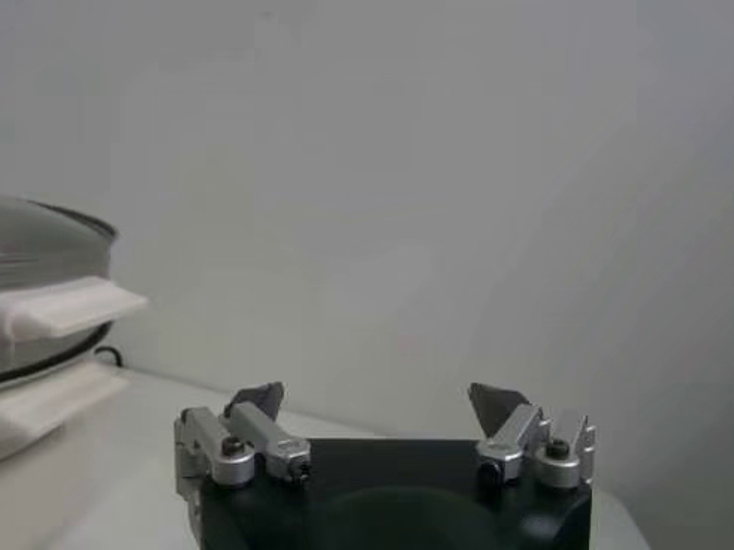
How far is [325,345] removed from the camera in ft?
2.002

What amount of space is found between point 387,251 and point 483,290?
0.394 ft

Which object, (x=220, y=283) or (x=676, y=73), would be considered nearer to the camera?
(x=676, y=73)

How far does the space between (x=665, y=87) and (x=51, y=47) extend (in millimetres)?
712

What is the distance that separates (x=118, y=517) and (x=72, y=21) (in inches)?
22.43

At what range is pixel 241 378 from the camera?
63.1 cm

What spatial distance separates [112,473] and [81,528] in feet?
0.230

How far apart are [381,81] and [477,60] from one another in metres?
0.106

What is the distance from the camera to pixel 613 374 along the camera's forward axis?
22.40 inches

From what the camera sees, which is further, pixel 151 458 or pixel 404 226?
pixel 404 226

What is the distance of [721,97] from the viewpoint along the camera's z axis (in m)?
0.501

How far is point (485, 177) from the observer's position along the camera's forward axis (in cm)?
55.1

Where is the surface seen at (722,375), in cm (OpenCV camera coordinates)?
(39.8, 11.3, 55.3)

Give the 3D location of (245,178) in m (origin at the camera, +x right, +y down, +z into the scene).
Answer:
(-0.147, -0.116, 0.590)

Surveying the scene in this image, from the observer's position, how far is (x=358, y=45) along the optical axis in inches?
21.59

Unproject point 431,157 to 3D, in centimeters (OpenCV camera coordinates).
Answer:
(7.2, -13.2, 55.6)

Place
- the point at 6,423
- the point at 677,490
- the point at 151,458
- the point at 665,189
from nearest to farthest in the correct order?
the point at 6,423
the point at 151,458
the point at 665,189
the point at 677,490

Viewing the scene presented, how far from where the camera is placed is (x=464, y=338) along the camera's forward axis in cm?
58.5

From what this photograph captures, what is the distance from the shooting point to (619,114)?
1.701 feet

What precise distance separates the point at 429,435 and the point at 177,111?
0.506m

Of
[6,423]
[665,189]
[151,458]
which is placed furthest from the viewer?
[665,189]

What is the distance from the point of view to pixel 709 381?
0.556 metres

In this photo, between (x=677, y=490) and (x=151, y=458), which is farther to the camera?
(x=677, y=490)
